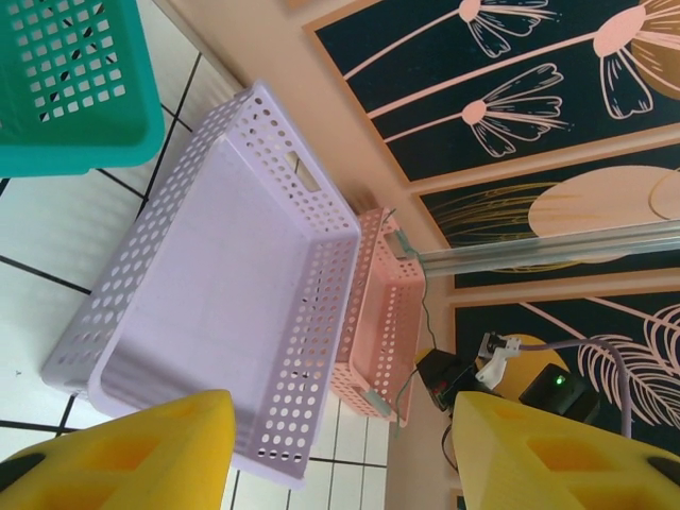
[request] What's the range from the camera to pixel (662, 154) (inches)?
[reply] 23.3 in
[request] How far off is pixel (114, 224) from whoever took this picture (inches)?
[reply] 14.1 in
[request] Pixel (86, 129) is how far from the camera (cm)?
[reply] 28.5 cm
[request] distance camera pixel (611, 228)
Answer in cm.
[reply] 76.8 cm
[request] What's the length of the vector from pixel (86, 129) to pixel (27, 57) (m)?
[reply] 0.071 m
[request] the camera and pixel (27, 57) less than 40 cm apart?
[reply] yes
